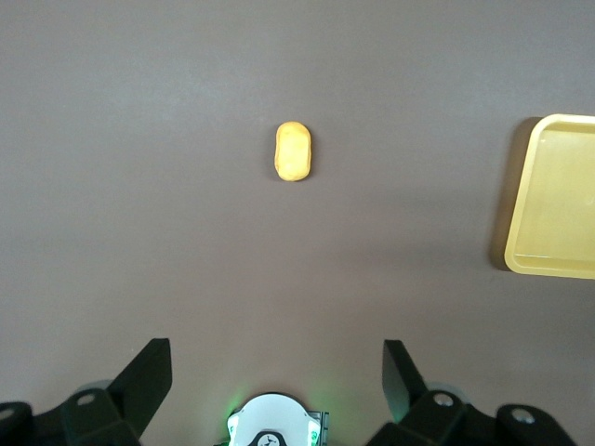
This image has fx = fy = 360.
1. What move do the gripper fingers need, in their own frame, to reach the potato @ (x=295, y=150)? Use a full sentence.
The end effector reaches the potato @ (x=295, y=150) with its fingertips after moving 0.1 inches right, 5.7 inches up and 16.0 inches forward.
